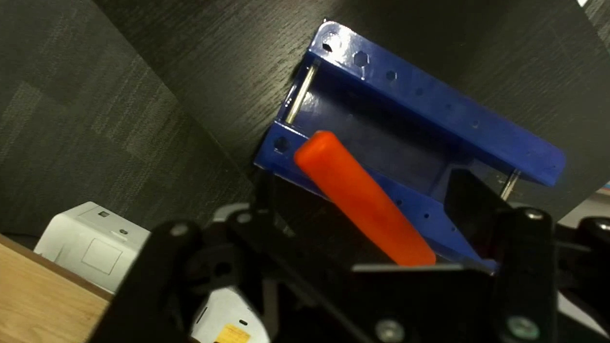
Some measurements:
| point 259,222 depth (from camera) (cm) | 11.5 |
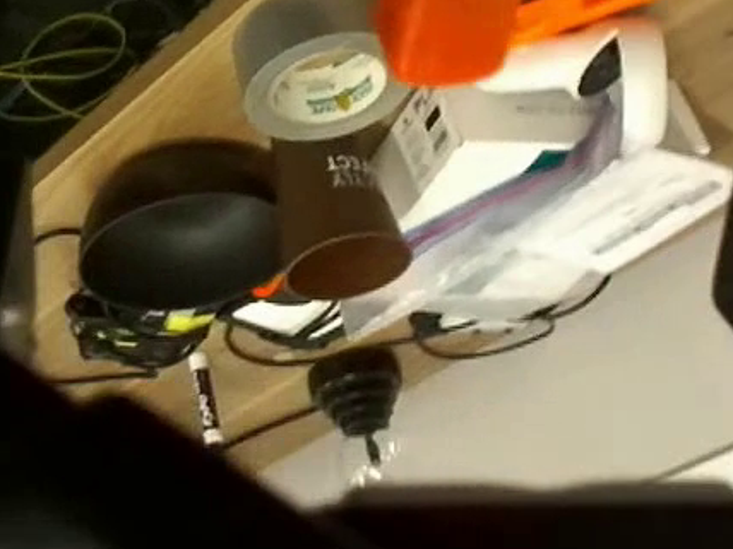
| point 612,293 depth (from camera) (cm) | 134.4 |
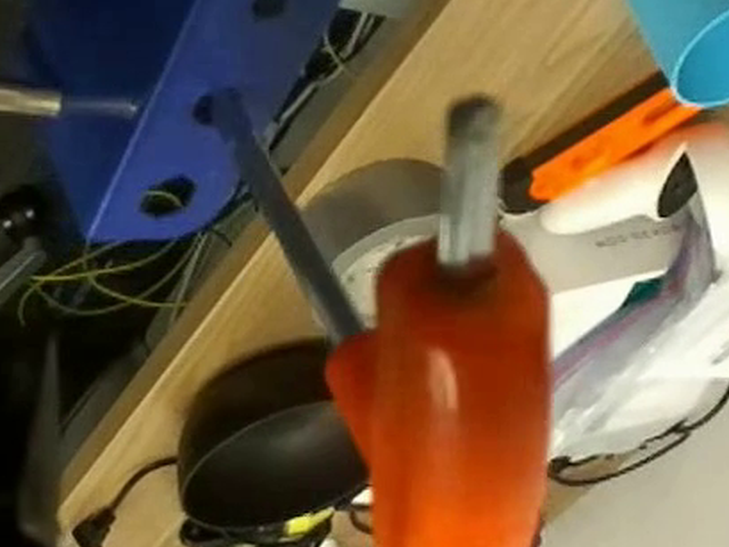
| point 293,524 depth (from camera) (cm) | 106.7 |
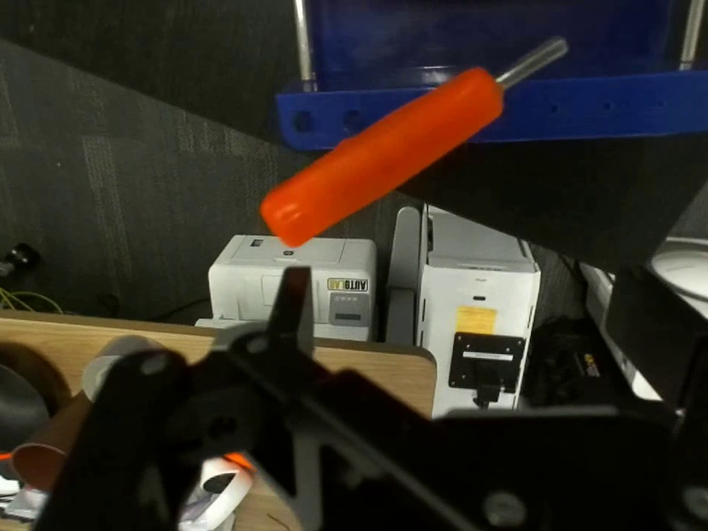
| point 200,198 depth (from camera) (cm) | 147.8 |
